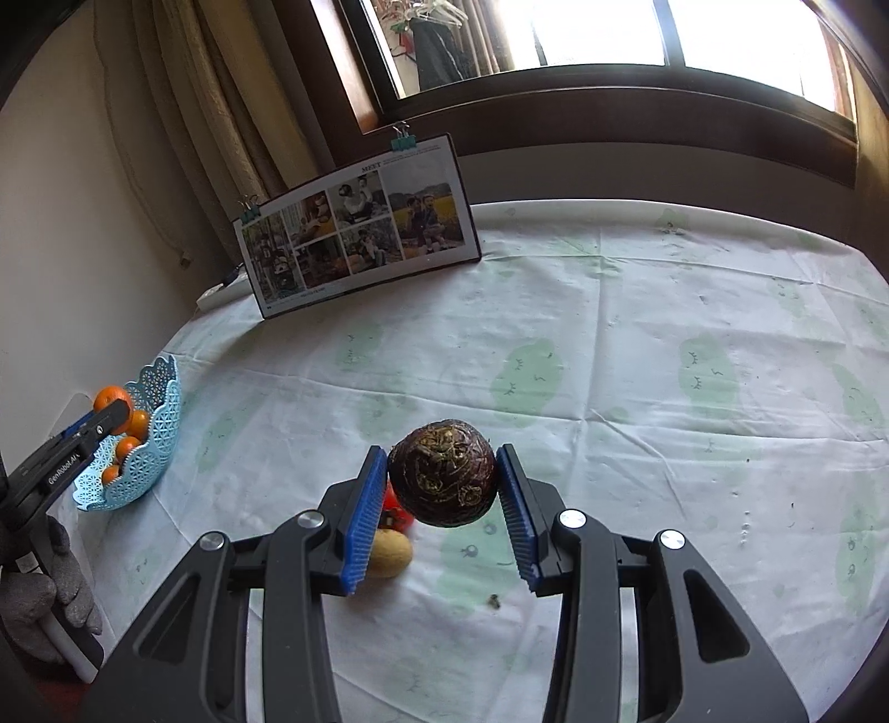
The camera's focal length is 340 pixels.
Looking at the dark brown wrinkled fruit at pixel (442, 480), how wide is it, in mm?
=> About 37 mm
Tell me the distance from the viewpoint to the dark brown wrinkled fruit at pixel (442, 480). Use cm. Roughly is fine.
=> About 11 cm
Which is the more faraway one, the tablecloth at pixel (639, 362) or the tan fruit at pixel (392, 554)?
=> The tablecloth
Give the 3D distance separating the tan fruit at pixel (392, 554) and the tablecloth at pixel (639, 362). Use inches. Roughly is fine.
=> About 7 in
